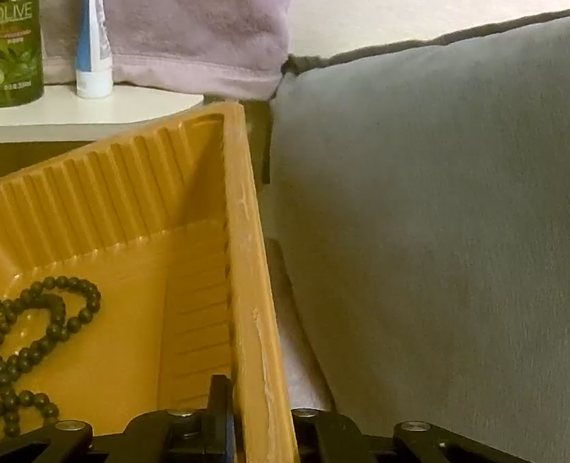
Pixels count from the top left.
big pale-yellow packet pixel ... not in this picture
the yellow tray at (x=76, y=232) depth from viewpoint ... 285 mm
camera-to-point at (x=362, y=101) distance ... 277 mm
